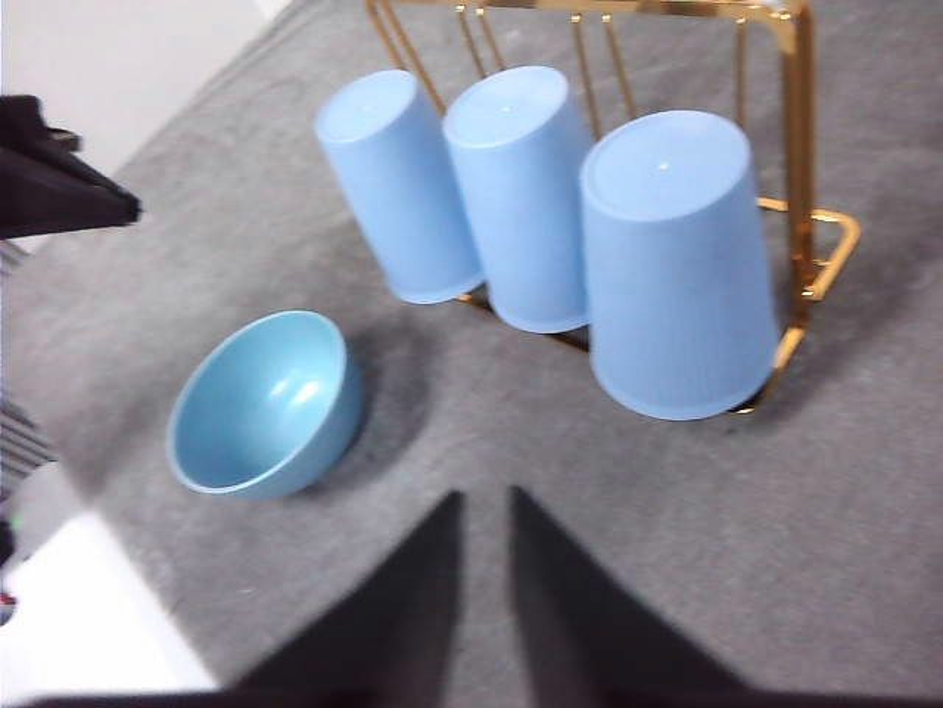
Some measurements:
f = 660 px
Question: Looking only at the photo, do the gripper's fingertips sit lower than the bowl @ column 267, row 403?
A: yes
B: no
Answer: A

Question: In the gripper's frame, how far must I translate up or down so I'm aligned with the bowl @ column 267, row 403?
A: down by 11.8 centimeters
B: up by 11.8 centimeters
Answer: A

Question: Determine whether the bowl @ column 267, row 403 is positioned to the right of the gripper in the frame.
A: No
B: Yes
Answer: A

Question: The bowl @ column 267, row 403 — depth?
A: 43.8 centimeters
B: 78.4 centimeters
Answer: A

